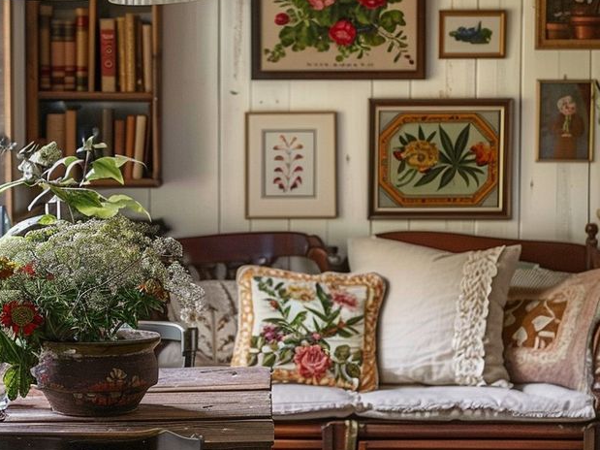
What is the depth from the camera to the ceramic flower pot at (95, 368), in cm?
247.7
